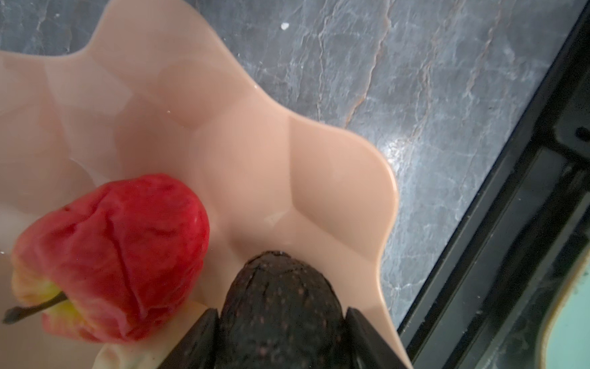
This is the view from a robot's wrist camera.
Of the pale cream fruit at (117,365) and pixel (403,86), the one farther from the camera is pixel (403,86).
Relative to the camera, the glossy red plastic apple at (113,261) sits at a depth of 7.8 centimeters.
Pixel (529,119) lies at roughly 15.1 centimeters from the camera.
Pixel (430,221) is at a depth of 15.5 centimeters.
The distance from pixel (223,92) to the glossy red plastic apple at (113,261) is 7.5 centimeters.
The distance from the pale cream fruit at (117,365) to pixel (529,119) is 26.1 centimeters.
